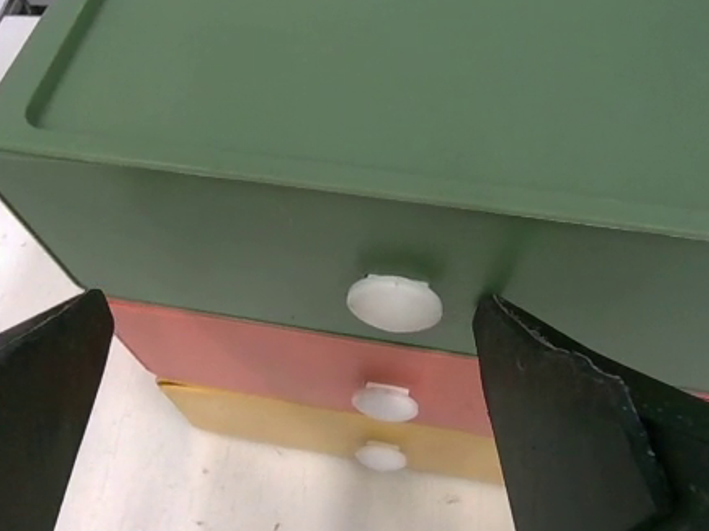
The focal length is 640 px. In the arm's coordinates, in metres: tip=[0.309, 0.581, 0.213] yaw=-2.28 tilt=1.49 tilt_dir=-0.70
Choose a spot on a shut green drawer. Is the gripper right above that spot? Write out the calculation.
Shut green drawer: at (450, 33)
Where the gripper would land: (315, 494)
Offset right in the image ≈ 0.036 m
Offset up in the image ≈ 0.048 m
Image right, in the arm's axes = (cos(yaw), sin(yaw)) = (cos(-2.28), sin(-2.28)) = (-0.651, -0.759)
Image up, in the arm's axes = (-sin(yaw), cos(yaw)) = (0.759, -0.651)
Move = offset right × image right + offset up × image up = 0.036 × (-0.651, -0.759) + 0.048 × (0.759, -0.651) = (0.013, -0.059) m
Goal = tip + move = (0.309, 0.581) + (0.013, -0.059) = (0.322, 0.522) m
Distance to move = √(0.013² + (-0.059)²) = 0.060 m
Lined up (within 0.02 m)? 0.060 ≥ 0.02, so no
